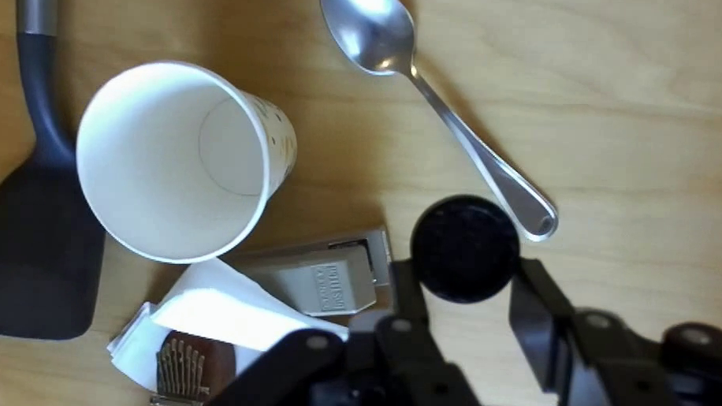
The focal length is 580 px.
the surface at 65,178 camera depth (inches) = 15
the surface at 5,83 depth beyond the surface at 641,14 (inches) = 2
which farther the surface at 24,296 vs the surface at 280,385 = surface at 24,296
